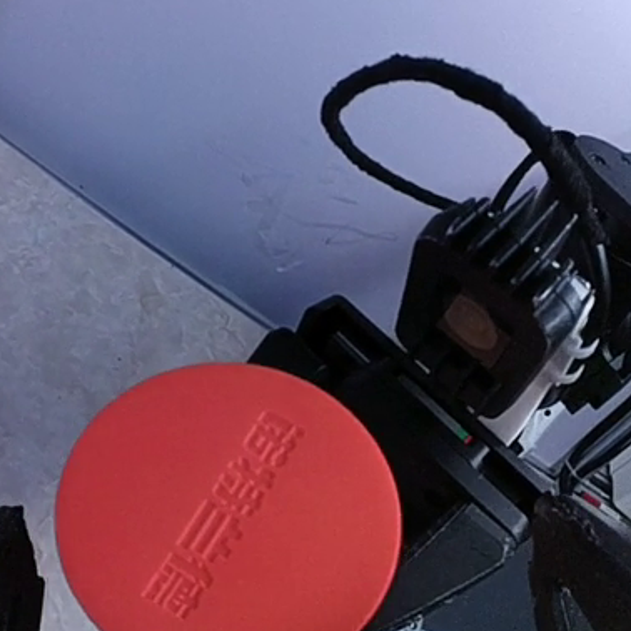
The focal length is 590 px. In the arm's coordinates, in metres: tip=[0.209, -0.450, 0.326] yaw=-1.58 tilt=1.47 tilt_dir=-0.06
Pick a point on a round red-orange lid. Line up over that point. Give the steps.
Round red-orange lid: pixel (227, 508)
Going straight down, the gripper lands at: (282, 541)
Error right in the picture ≈ -0.017 m
Error up in the picture ≈ -0.006 m, after correcting for the viewing angle (in raw pixels, the point is above the landing spot)
Picture right, in the arm's axes = (cos(yaw), sin(yaw)) = (cos(-1.58), sin(-1.58)) = (-0.009, -1.000)
Picture up, in the arm's axes = (-sin(yaw), cos(yaw)) = (1.000, -0.009)
Move = error right · picture right + error up · picture up = -0.017 · (-0.009, -1.000) + (-0.006) · (1.000, -0.009) = (-0.006, 0.017) m
New position = tip + move = (0.209, -0.450) + (-0.006, 0.017) = (0.203, -0.433) m
Length of the move = √((-0.006)² + 0.017²) = 0.018 m
Already lined up (within 0.02 m)? 0.018 < 0.02, so yes
